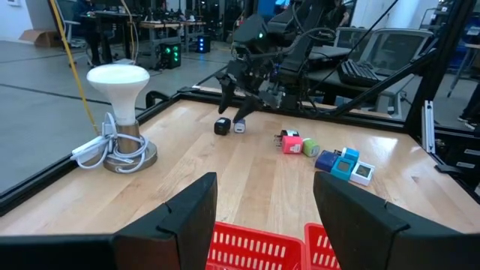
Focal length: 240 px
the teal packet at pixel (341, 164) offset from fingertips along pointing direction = 35.1 centimetres.
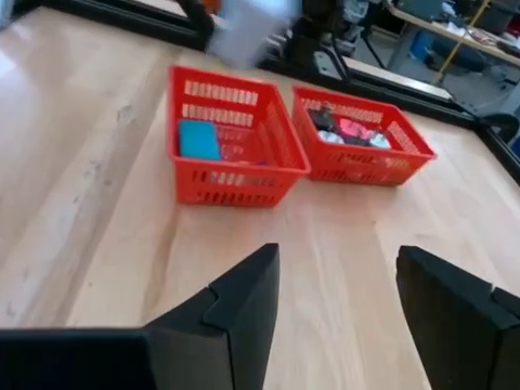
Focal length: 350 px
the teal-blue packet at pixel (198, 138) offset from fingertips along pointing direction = 24.2 centimetres.
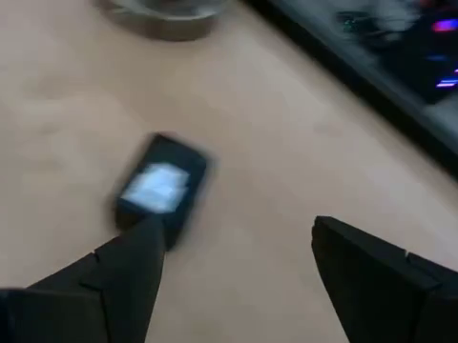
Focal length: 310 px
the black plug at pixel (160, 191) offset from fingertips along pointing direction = 1.9 centimetres.
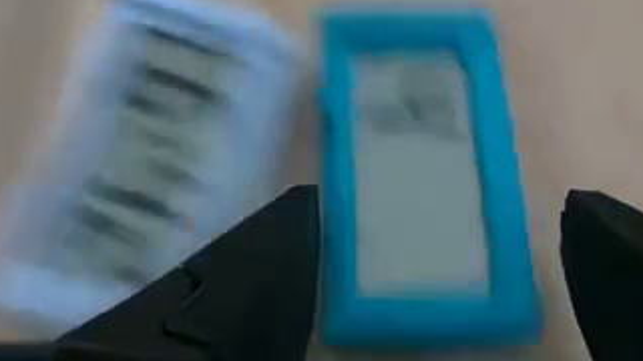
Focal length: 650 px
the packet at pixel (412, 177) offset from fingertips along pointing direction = 0.8 centimetres.
